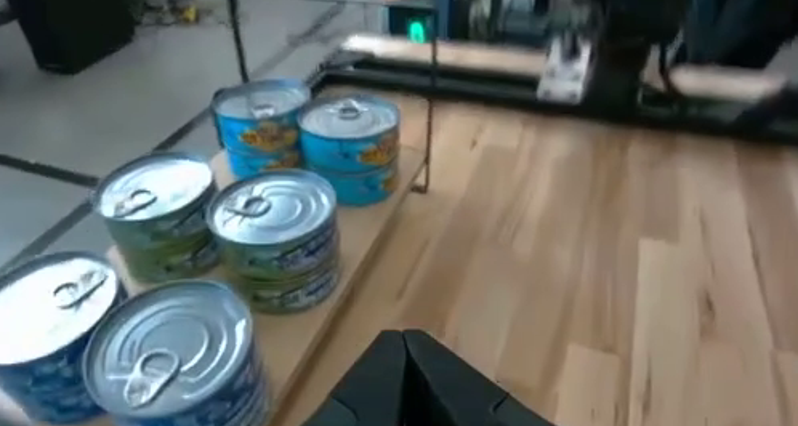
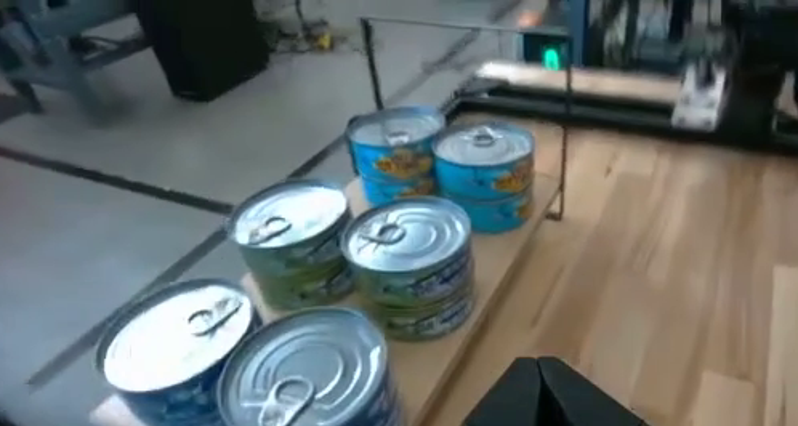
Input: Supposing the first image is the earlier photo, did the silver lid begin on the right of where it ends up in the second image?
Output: No
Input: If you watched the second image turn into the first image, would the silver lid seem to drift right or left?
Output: Left
